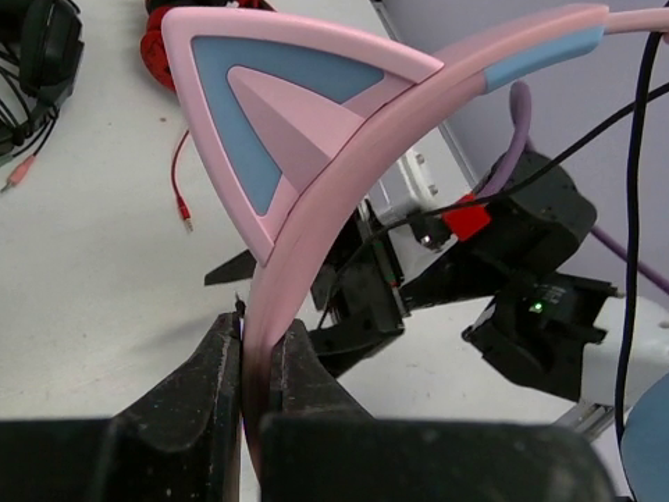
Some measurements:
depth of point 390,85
10.8 centimeters
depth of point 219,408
8.4 centimeters
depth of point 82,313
44.5 centimeters
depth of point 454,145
82.0 centimeters
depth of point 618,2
65.2 centimeters
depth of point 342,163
11.0 centimeters
